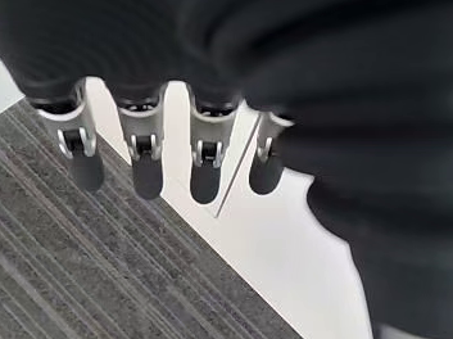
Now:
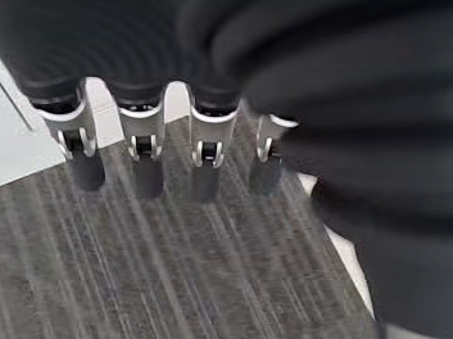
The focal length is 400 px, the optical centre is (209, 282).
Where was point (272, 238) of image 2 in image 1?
[112, 212]
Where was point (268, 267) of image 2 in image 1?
[117, 239]
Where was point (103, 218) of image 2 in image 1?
out of view
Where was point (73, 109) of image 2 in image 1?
on the gripper
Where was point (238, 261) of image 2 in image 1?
[87, 243]
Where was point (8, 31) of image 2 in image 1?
on the gripper
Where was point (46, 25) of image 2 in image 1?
on the gripper
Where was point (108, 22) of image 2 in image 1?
on the gripper
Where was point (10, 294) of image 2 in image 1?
out of view
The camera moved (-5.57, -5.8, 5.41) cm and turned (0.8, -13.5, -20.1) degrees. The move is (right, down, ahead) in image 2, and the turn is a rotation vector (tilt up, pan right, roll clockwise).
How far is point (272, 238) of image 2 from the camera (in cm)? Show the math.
Match in image 1: (112, 212)
Lens distortion: small
Without the rotation = (112, 212) rotated by (-0.8, 13.5, 20.1) degrees = (234, 207)
Parallax in x = 234 - 272 = -38 px
Pixels from centre = 234 - 209 = 25 px
Depth = (focal length · move right - pixels from centre · move ahead) / parallax = (400 · (-5.57) - 25 · 5.41) / (-38) = (-2228 - 135.25) / (-38) = -2363.25 / (-38) = 62.2 cm
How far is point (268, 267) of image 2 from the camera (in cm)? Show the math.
Match in image 1: (117, 239)
Lens distortion: small
Without the rotation = (117, 239) rotated by (-0.8, 13.5, 20.1) degrees = (230, 233)
Parallax in x = 230 - 268 = -38 px
Pixels from centre = 230 - 209 = 21 px
Depth = (focal length · move right - pixels from centre · move ahead) / parallax = (400 · (-5.57) - 21 · 5.41) / (-38) = (-2228 - 113.61) / (-38) = -2341.61 / (-38) = 61.6 cm
